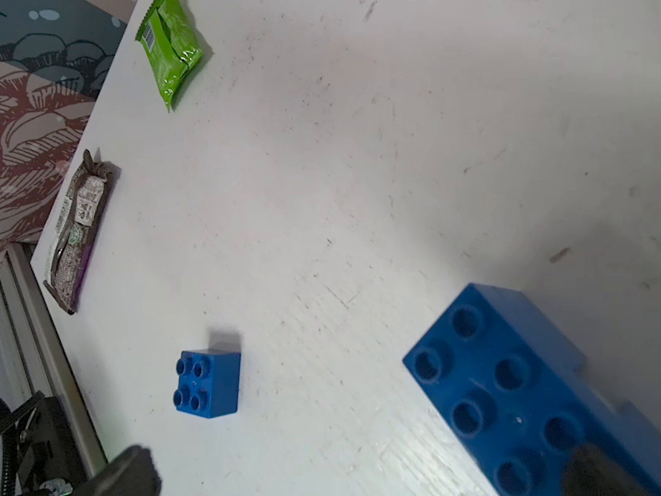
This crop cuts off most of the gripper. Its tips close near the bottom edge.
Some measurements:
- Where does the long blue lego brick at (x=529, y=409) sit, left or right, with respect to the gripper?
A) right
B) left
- A)
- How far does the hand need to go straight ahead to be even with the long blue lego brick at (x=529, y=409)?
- 0.014 meters.
